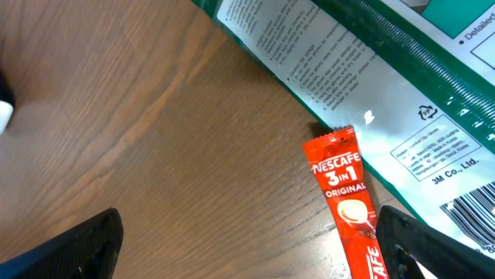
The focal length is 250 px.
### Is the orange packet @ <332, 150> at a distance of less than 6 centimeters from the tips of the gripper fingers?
no

